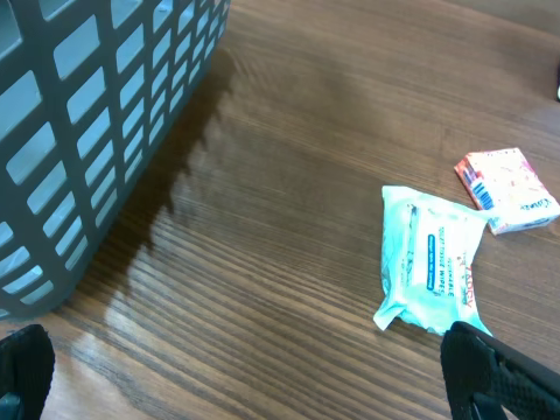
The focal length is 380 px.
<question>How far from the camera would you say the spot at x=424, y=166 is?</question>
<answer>The depth of the spot at x=424, y=166 is 374 mm.</answer>
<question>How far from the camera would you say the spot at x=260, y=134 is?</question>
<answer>The depth of the spot at x=260, y=134 is 358 mm.</answer>
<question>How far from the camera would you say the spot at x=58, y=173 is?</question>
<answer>The depth of the spot at x=58, y=173 is 156 mm.</answer>
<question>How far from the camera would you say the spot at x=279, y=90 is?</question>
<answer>The depth of the spot at x=279, y=90 is 398 mm.</answer>
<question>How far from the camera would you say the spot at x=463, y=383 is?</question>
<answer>The depth of the spot at x=463, y=383 is 86 mm.</answer>
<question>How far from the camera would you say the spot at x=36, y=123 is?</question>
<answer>The depth of the spot at x=36, y=123 is 126 mm.</answer>
